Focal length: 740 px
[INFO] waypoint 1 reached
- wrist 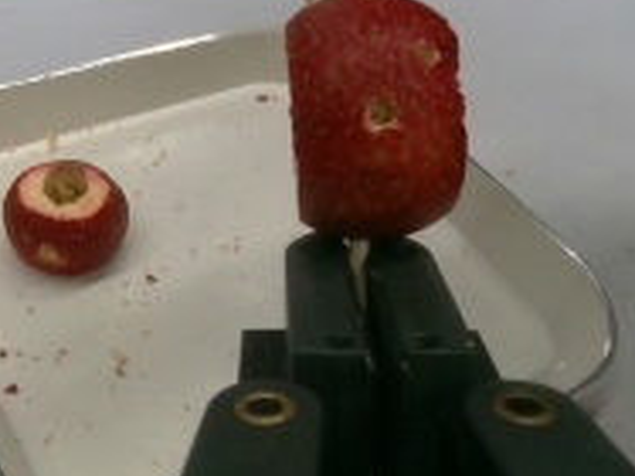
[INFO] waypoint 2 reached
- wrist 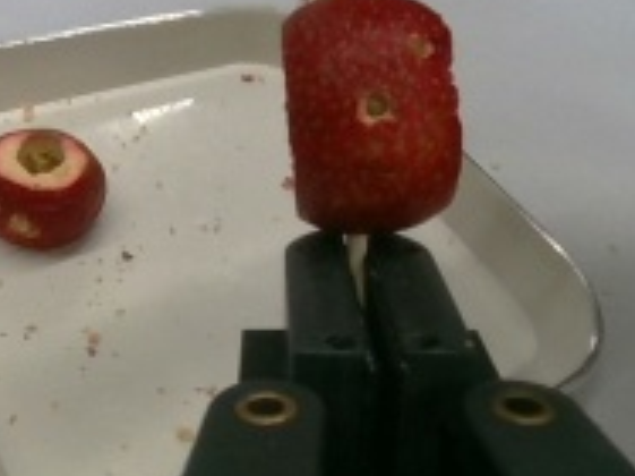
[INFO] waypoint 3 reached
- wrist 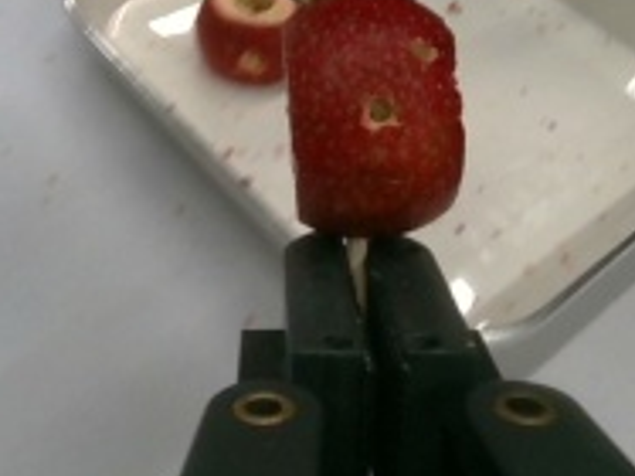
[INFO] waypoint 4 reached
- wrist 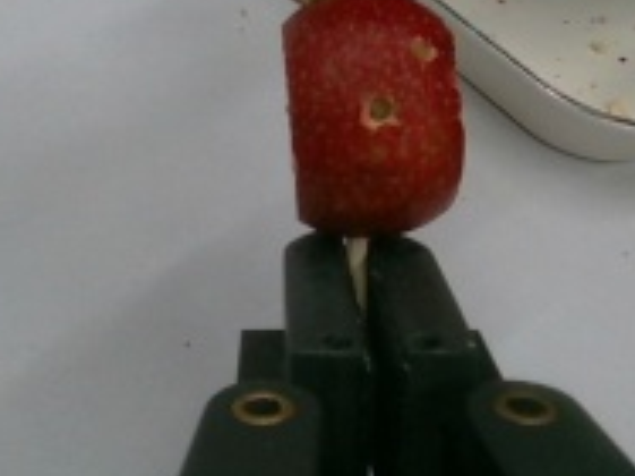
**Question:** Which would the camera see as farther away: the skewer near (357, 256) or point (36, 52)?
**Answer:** point (36, 52)

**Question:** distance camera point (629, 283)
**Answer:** ~6.1 inches

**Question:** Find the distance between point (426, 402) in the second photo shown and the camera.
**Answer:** ~2.9 inches

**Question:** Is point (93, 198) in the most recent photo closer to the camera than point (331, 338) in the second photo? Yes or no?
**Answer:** no

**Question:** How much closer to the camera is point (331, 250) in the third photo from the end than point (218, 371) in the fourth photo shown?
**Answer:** 1.5 inches

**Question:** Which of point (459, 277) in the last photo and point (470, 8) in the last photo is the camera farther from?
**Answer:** point (470, 8) in the last photo

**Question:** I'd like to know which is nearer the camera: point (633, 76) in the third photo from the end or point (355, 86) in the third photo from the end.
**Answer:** point (355, 86) in the third photo from the end

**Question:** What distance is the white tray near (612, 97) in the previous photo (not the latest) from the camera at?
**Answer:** ~8.4 inches

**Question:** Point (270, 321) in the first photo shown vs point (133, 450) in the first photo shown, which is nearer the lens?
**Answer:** point (133, 450) in the first photo shown

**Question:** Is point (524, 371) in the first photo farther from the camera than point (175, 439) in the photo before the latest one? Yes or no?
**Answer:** yes

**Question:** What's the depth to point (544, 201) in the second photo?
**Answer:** ~9.5 inches

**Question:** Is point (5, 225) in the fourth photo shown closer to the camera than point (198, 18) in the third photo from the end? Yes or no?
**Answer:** yes

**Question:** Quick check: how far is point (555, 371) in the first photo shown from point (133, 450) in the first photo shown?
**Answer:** ~4.2 inches

